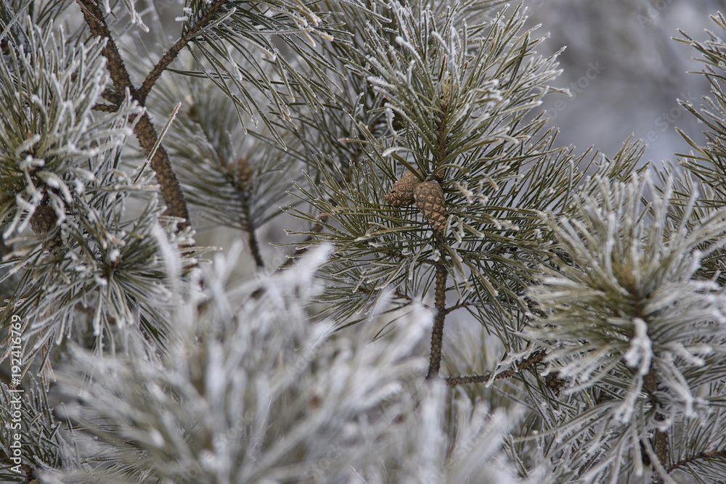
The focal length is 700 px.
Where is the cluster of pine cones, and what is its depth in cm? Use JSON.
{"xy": [421, 199], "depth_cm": 52.5}
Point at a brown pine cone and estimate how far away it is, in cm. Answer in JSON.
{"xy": [432, 204], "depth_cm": 52.4}
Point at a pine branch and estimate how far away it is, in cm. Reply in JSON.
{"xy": [438, 320], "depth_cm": 57.7}
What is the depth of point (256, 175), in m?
0.771
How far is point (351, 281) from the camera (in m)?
0.609
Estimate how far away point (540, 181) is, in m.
0.562
